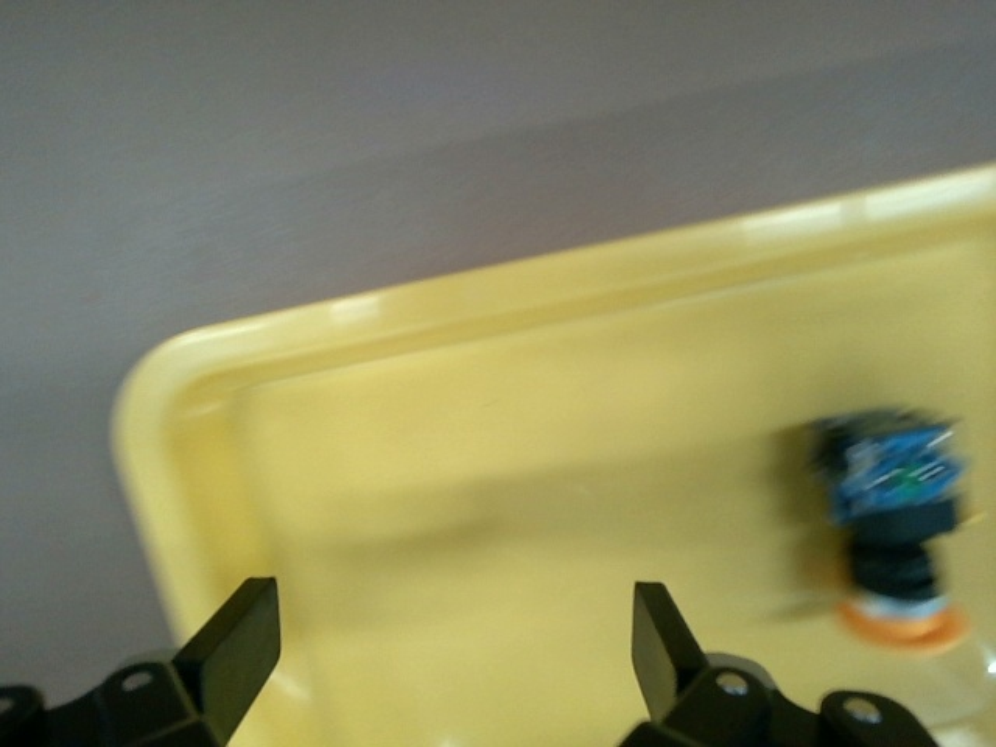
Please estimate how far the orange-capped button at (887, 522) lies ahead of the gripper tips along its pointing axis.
Approximately 3.4 cm.
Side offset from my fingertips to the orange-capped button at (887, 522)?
About 13.9 cm right.
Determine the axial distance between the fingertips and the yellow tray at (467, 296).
Around 2.9 cm forward.
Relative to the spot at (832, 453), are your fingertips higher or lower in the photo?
The fingertips are lower in the photo.
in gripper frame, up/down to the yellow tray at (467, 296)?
Should be 8.1 cm up.
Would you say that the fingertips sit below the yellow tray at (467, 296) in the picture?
Yes.
